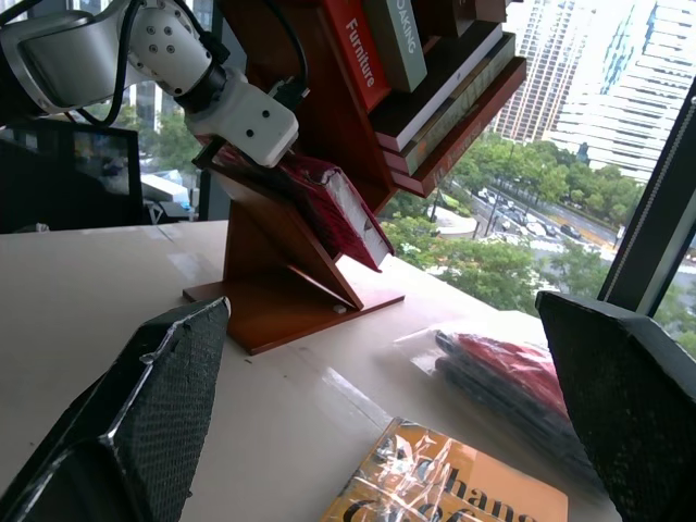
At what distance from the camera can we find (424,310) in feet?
2.11

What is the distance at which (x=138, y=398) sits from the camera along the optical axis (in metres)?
0.06

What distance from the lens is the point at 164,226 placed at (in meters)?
0.76

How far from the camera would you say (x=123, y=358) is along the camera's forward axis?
0.225 feet

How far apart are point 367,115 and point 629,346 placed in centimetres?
44.1

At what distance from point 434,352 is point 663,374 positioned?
0.48 metres

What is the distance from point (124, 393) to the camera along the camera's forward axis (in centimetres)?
6.1

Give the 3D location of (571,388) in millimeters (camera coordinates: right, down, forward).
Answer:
(46, 26, 86)

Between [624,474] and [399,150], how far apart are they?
444 millimetres

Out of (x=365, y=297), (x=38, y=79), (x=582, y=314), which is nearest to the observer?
(x=582, y=314)

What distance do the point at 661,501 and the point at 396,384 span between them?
0.41 meters

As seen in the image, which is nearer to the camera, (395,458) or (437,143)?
(395,458)

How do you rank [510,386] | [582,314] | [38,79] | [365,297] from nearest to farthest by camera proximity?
[582,314]
[38,79]
[510,386]
[365,297]

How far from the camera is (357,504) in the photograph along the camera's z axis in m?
0.28

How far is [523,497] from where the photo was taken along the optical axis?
0.30m

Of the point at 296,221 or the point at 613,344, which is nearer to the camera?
the point at 613,344

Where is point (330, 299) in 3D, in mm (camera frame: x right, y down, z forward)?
(-17, 54, 603)

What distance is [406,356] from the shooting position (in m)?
0.51

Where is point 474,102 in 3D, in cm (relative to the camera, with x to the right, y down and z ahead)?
(16.4, -19.6, 52.8)

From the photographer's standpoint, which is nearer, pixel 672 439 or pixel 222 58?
pixel 672 439

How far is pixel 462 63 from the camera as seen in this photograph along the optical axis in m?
0.48

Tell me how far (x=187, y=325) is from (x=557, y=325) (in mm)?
76

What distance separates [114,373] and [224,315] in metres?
0.04
